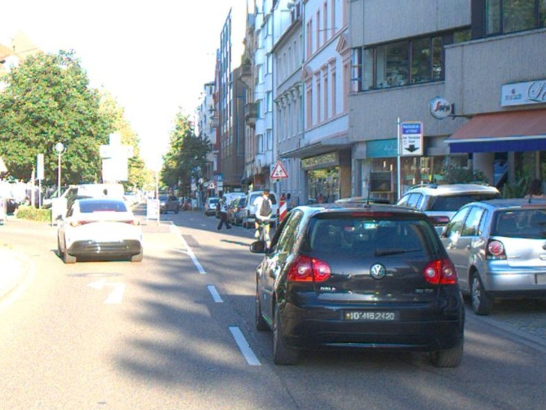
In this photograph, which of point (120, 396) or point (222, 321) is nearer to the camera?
point (120, 396)

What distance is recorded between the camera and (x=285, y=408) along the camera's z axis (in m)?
8.36

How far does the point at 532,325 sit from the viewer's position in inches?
560

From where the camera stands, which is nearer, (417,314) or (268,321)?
(417,314)

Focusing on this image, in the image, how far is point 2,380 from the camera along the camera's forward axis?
9342 millimetres

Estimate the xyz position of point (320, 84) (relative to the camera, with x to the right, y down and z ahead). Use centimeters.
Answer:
(251, -623, 6149)

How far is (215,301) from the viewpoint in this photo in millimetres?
16275

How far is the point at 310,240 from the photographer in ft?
32.3

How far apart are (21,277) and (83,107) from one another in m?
48.4

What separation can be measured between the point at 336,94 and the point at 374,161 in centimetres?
691

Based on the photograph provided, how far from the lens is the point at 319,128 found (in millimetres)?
62094

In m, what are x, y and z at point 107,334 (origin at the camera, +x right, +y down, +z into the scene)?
(-1.87, 1.39, 12.60)

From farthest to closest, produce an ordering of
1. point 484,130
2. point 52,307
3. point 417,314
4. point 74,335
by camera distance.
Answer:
point 484,130
point 52,307
point 74,335
point 417,314

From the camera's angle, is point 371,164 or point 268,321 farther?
point 371,164

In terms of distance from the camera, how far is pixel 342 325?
382 inches

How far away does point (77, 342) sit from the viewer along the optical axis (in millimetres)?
11937

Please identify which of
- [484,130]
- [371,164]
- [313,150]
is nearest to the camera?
[484,130]

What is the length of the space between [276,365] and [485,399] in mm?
2303

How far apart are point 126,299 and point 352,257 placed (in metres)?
7.51

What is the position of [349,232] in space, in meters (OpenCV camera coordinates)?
(0.66, 0.23, 9.96)

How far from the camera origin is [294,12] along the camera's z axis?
79.5 m

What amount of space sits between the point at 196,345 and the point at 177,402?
3.24 metres

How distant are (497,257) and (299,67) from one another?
55808 millimetres
